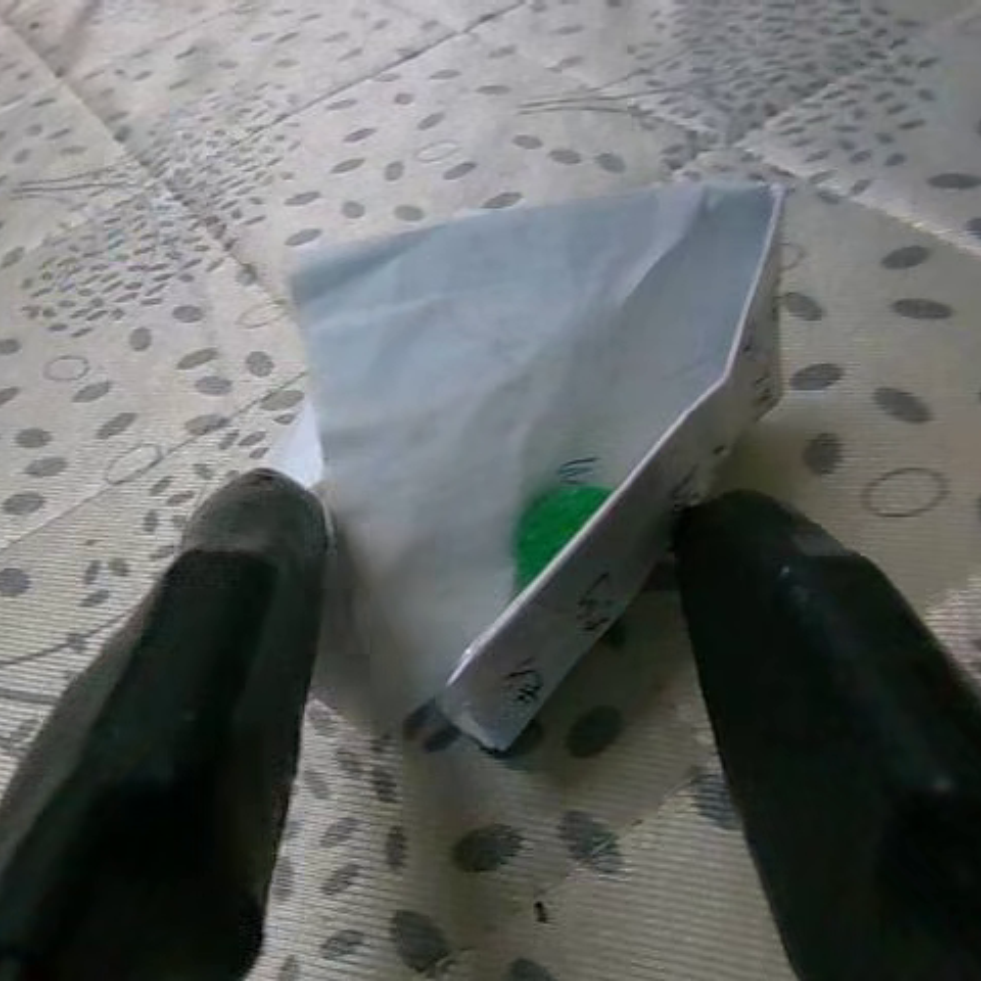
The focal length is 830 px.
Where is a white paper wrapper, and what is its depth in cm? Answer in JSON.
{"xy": [505, 356], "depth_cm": 11.0}
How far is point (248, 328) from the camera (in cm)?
16.7
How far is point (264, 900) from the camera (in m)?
0.08
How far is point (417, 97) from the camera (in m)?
0.21
